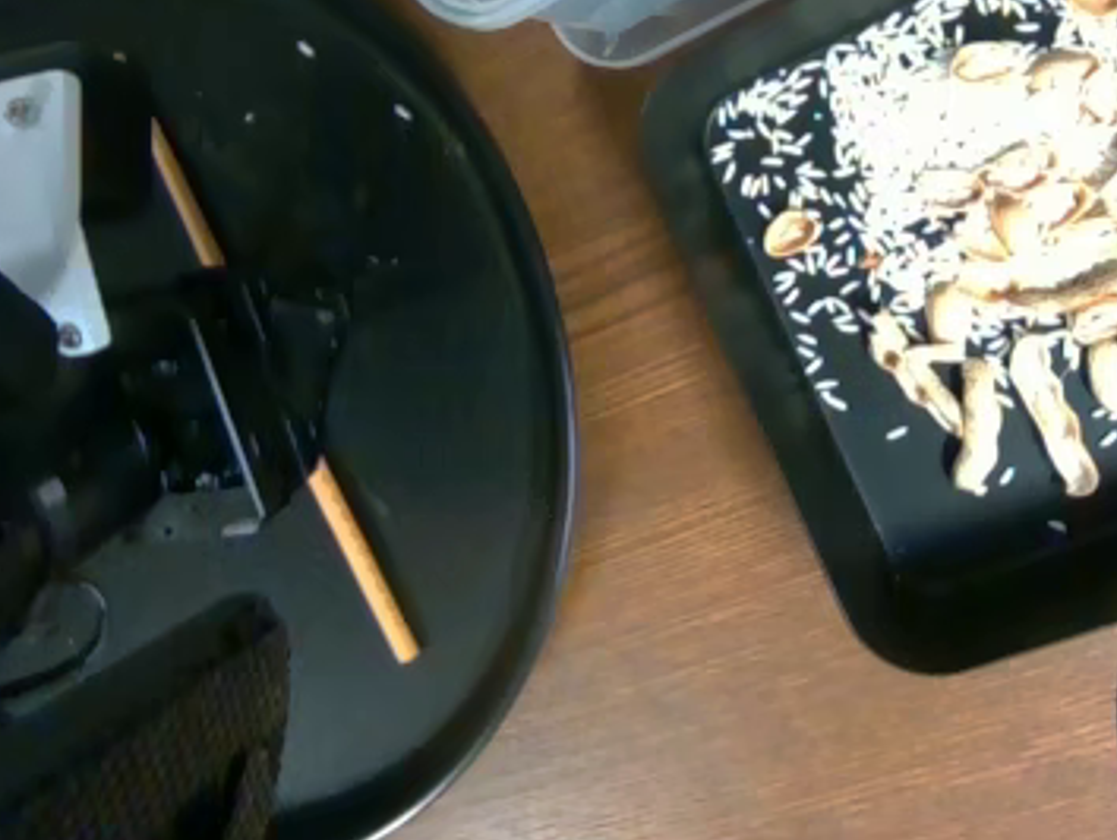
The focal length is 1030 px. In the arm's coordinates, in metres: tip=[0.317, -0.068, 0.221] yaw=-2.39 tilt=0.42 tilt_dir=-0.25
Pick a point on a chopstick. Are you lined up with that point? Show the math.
Chopstick: at (190, 222)
Where the gripper would land: (876, 337)
Error right in the image ≈ -0.245 m
Error up in the image ≈ 0.033 m
Image right, in the arm's axes = (cos(yaw), sin(yaw)) = (cos(-2.39), sin(-2.39)) = (-0.731, -0.683)
Image up, in the arm's axes = (-sin(yaw), cos(yaw)) = (0.683, -0.731)
Move = error right × image right + error up × image up = -0.245 × (-0.731, -0.683) + 0.033 × (0.683, -0.731) = (0.202, 0.143) m
Target = tip + move = (0.317, -0.068) + (0.202, 0.143) = (0.519, 0.075) m
Length of the move = √(0.202² + 0.143²) = 0.247 m
Lined up (within 0.02 m)? 0.247 ≥ 0.02, so no
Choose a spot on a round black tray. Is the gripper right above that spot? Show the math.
Round black tray: at (339, 153)
Where the gripper would land: (876, 337)
Error right in the image ≈ -0.183 m
Error up in the image ≈ 0.057 m
Image right, in the arm's axes = (cos(yaw), sin(yaw)) = (cos(-2.39), sin(-2.39)) = (-0.731, -0.683)
Image up, in the arm's axes = (-sin(yaw), cos(yaw)) = (0.683, -0.731)
Move = error right × image right + error up × image up = -0.183 × (-0.731, -0.683) + 0.057 × (0.683, -0.731) = (0.173, 0.083) m
Target = tip + move = (0.317, -0.068) + (0.173, 0.083) = (0.490, 0.015) m
Length of the move = √(0.173² + 0.083²) = 0.192 m
Lined up (within 0.02 m)? 0.192 ≥ 0.02, so no
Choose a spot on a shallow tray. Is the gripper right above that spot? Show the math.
Shallow tray: at (970, 576)
Where the gripper would land: (876, 337)
Error right in the image ≈ 0.030 m
Error up in the image ≈ -0.073 m
Image right, in the arm's axes = (cos(yaw), sin(yaw)) = (cos(-2.39), sin(-2.39)) = (-0.731, -0.683)
Image up, in the arm's axes = (-sin(yaw), cos(yaw)) = (0.683, -0.731)
Move = error right × image right + error up × image up = 0.030 × (-0.731, -0.683) + (-0.073) × (0.683, -0.731) = (-0.072, 0.033) m
Target = tip + move = (0.317, -0.068) + (-0.072, 0.033) = (0.245, -0.035) m
Length of the move = √((-0.072)² + 0.033²) = 0.079 m
Lined up (within 0.02 m)? 0.079 ≥ 0.02, so no
